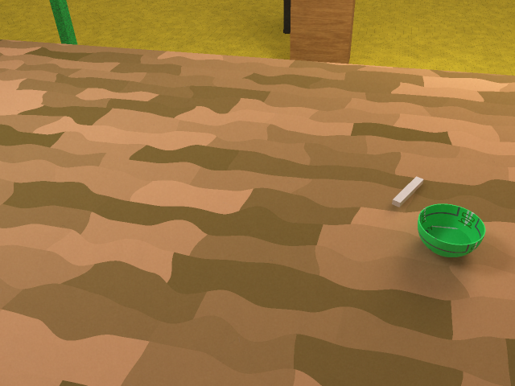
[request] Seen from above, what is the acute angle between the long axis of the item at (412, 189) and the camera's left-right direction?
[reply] Roughly 49°
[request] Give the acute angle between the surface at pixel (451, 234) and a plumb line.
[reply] Roughly 90°
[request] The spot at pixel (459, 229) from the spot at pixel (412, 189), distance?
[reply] Roughly 8.4 cm
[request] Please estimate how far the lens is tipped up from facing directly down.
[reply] Roughly 53°
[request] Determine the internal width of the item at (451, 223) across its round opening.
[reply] Roughly 6.6 cm
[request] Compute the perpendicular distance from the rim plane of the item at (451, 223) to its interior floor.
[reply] Roughly 2.4 cm
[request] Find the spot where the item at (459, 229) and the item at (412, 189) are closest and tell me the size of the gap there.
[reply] Roughly 4.4 cm
